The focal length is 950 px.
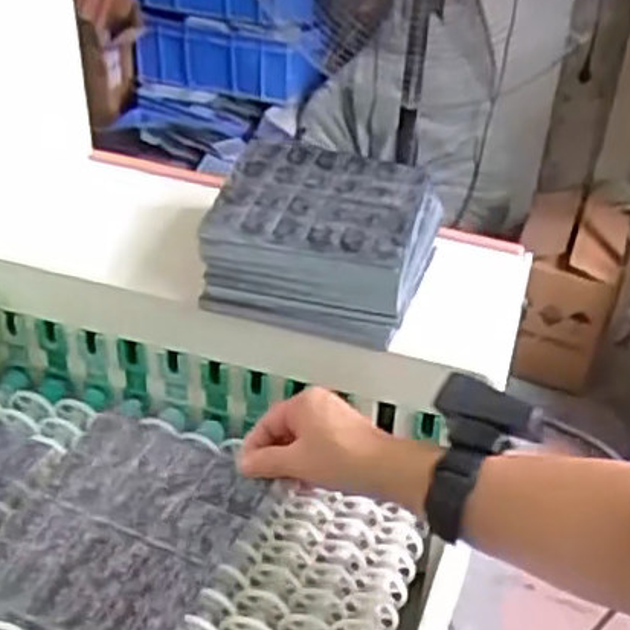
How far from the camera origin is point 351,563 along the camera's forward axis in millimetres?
676

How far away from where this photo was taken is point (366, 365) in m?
0.73

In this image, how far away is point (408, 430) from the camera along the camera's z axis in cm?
75.8

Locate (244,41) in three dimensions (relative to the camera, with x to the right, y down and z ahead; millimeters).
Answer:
(-180, -726, 2796)

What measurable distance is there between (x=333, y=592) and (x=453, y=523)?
114mm

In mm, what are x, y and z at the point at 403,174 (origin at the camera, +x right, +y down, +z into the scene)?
(75, -113, 812)

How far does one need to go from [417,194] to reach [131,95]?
2209 millimetres

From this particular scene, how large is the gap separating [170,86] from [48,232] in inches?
80.75

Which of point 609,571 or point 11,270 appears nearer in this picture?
point 609,571

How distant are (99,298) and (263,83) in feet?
7.23

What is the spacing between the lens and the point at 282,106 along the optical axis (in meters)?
2.85

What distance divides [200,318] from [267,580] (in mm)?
215

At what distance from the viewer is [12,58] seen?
0.89 meters

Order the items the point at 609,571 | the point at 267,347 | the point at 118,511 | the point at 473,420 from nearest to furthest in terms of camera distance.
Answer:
the point at 609,571 < the point at 473,420 < the point at 118,511 < the point at 267,347

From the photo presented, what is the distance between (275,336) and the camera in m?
0.74

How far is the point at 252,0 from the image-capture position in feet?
8.64

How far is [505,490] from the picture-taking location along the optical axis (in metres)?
0.56

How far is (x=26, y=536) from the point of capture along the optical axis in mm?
651

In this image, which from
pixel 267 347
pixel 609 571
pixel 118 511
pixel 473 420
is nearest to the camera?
pixel 609 571

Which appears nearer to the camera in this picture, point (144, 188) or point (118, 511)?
point (118, 511)

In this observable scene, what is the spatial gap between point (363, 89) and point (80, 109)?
5.236 ft

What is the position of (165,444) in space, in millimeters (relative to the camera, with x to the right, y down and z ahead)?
(-110, 98, 713)

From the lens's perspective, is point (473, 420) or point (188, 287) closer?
point (473, 420)
